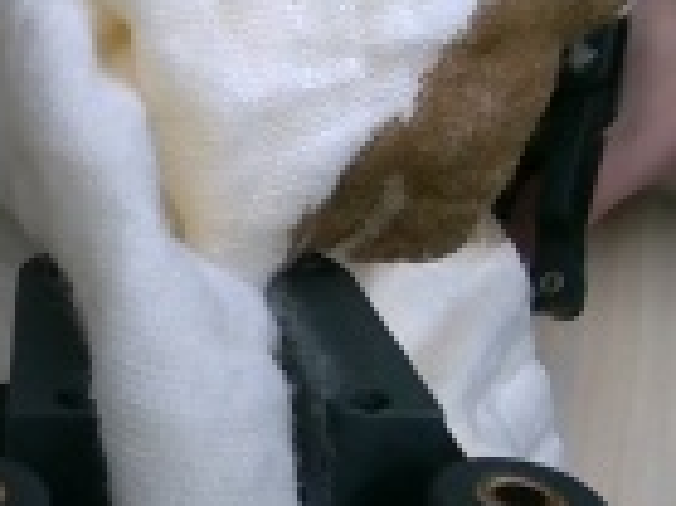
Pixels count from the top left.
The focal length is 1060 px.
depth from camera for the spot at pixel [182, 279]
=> 83 millimeters
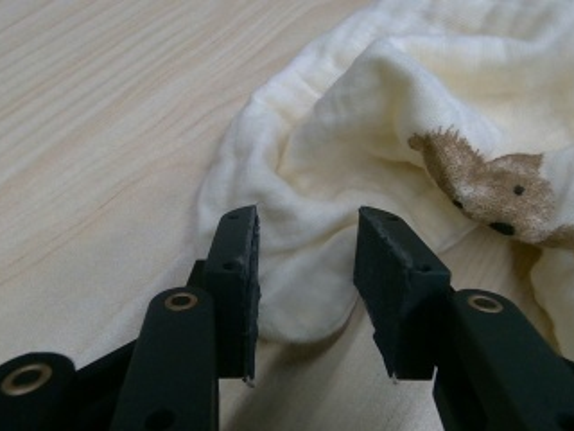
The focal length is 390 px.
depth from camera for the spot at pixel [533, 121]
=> 134 millimeters
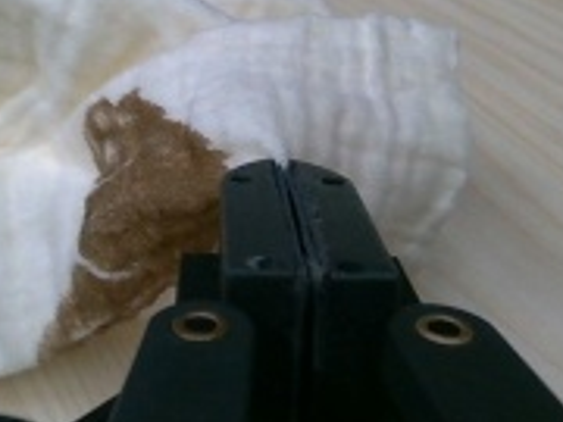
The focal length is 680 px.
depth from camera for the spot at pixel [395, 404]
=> 73 millimeters
